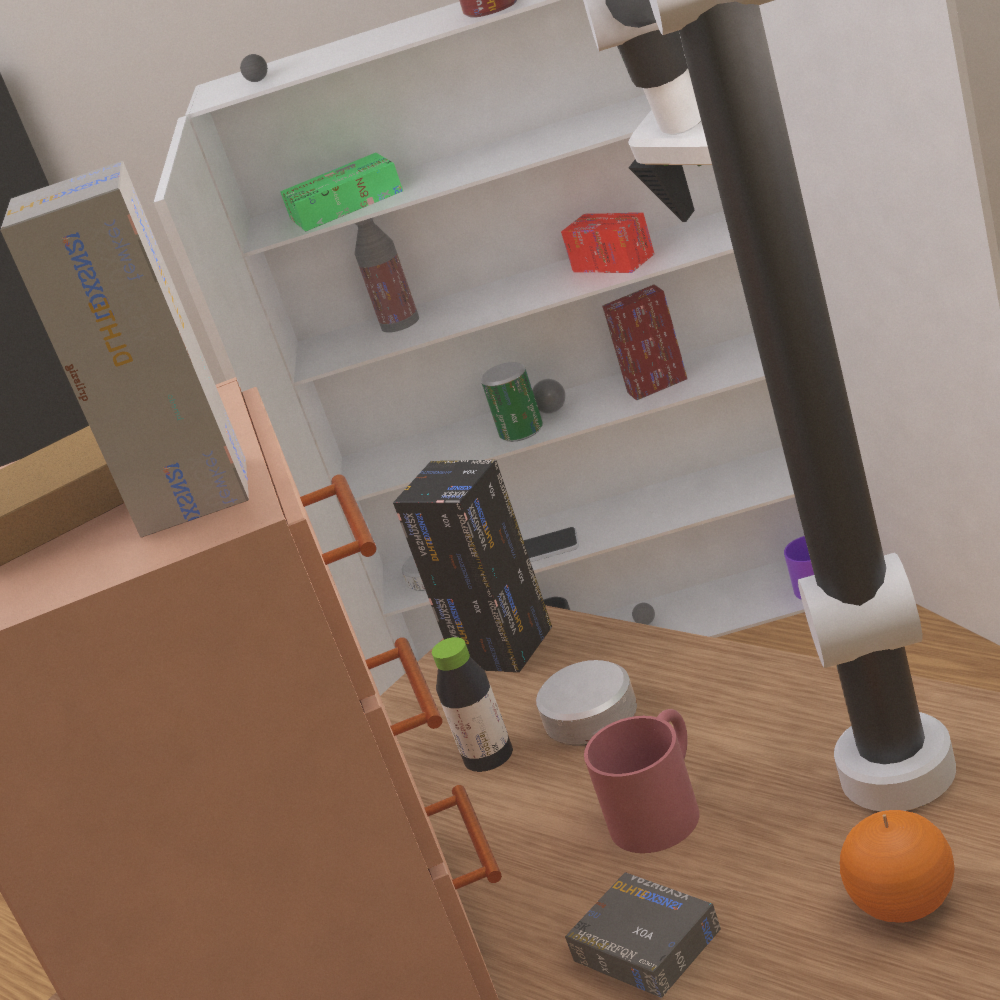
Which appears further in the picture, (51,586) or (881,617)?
(881,617)

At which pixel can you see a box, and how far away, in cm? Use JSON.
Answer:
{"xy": [474, 561], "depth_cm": 158.9}

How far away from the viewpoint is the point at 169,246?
3.670 metres

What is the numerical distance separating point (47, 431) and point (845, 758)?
2.553m

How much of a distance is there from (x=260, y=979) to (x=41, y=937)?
0.151m

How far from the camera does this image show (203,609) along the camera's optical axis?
41.61 inches

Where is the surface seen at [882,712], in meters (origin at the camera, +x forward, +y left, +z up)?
(1.299, -0.285, -0.159)

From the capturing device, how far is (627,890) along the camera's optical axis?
1.298m

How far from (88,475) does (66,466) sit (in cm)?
2.9

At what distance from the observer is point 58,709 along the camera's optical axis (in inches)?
41.69

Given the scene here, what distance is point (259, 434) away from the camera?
1.193 metres

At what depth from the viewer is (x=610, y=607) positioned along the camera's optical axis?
3112 millimetres

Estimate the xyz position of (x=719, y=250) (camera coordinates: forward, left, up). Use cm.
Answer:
(264.9, -33.4, 38.0)

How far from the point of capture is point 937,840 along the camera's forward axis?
120.1 centimetres

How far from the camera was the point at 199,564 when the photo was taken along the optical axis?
1.044 m

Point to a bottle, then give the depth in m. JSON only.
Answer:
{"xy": [470, 707], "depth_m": 1.493}

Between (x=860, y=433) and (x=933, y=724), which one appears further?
(x=860, y=433)

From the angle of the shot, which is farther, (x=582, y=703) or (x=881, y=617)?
(x=582, y=703)

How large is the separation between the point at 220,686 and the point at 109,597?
93mm
